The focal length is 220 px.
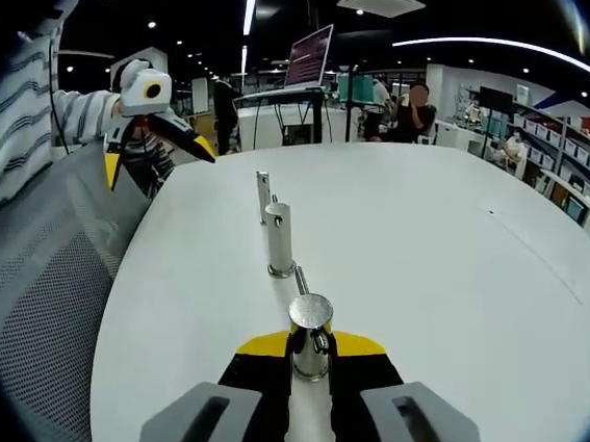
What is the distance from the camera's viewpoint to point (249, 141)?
1.989m

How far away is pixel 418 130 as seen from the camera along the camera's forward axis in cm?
188.5

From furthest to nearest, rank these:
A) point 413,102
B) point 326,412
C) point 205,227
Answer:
point 413,102
point 205,227
point 326,412

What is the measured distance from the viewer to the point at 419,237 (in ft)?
0.768

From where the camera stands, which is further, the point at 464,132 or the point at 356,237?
the point at 464,132

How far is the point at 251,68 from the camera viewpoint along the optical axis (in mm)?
4402

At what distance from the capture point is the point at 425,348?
0.120 meters

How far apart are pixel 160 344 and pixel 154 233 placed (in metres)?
0.178

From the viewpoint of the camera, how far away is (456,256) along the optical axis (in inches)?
7.91

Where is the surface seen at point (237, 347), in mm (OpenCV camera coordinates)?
(-41, 88, 133)

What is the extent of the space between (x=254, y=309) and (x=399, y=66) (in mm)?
6387

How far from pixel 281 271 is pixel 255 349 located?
106 millimetres

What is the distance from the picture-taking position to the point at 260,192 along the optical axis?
0.243 meters

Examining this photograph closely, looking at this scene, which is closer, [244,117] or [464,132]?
[244,117]

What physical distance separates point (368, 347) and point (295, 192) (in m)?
0.277

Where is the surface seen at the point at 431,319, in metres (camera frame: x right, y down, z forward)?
(0.110, 0.078, 0.140)

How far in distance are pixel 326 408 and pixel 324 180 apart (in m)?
0.343

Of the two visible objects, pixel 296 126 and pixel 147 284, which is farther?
pixel 296 126

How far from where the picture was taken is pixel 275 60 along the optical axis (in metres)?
4.405

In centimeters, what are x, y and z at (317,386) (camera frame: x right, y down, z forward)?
(1.4, 10.2, 10.8)

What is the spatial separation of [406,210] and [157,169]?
3.428ft

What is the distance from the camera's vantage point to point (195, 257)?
0.217m

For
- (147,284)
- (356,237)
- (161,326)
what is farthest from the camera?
(356,237)
